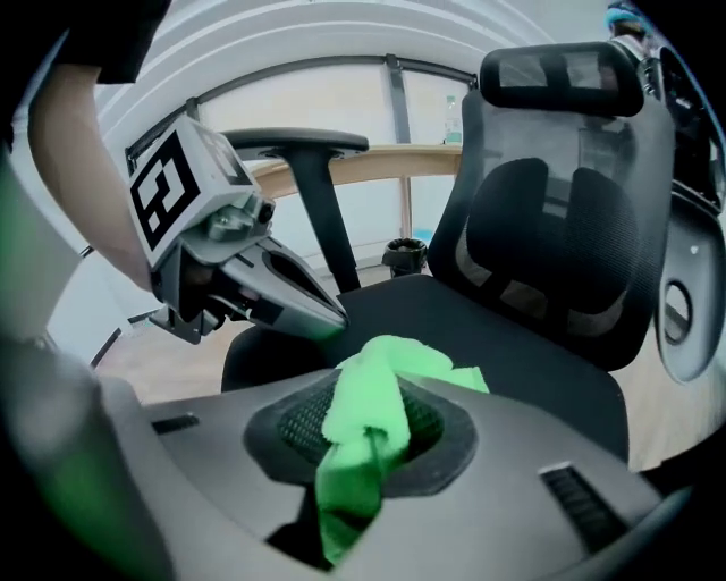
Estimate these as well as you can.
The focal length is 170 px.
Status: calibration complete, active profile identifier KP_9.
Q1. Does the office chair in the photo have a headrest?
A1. Yes, it does.

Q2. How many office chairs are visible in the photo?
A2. One office chair.

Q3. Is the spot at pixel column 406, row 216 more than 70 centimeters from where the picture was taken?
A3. Yes

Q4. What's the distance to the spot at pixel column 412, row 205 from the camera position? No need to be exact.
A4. 147 centimeters

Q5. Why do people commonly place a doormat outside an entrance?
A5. A doormat lets people wipe dirt and moisture from their shoes before they enter.

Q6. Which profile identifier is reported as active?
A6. KP_9

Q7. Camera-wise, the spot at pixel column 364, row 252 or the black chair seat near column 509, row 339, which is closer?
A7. The black chair seat near column 509, row 339

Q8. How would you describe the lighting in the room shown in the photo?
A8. The room is brightly lit.

